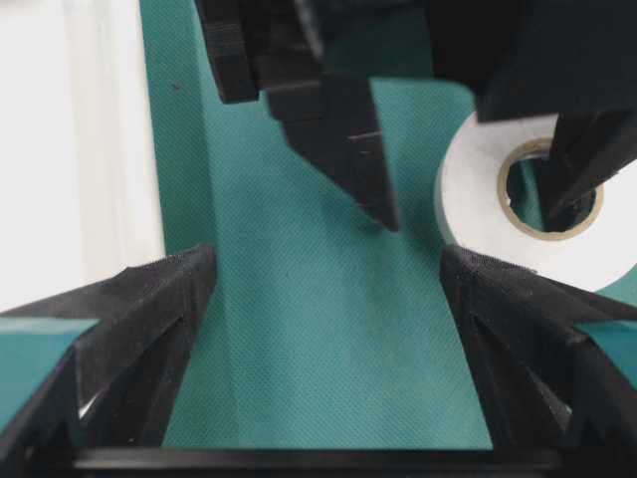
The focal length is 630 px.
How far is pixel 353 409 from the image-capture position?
0.748 feet

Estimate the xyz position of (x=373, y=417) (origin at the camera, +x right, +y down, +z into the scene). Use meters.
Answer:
(0.024, 0.066, 0.227)

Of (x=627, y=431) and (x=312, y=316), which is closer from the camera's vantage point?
(x=627, y=431)

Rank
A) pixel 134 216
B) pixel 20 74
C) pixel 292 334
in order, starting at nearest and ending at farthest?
pixel 134 216, pixel 292 334, pixel 20 74

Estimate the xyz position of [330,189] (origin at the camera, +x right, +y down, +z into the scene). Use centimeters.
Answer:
(0.9, -1.7, 24.3)

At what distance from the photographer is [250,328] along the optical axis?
0.769ft

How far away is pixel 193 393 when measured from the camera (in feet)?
0.757

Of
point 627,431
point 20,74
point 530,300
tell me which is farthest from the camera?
point 20,74

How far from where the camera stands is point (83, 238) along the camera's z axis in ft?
0.795

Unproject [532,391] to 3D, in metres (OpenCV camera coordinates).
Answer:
(0.046, 0.032, 0.128)

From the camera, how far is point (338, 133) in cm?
17.9

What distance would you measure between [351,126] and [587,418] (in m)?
0.109

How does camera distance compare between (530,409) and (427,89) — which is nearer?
(530,409)

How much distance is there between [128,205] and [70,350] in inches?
4.53

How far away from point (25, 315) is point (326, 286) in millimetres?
140

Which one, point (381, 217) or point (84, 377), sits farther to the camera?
point (381, 217)

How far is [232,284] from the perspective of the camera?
0.779 feet

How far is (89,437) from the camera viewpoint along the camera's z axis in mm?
123

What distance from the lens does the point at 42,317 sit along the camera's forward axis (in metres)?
0.108

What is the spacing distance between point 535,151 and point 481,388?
0.121m

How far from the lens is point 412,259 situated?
237 mm

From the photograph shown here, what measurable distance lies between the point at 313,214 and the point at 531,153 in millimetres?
83

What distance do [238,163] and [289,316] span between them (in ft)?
0.203
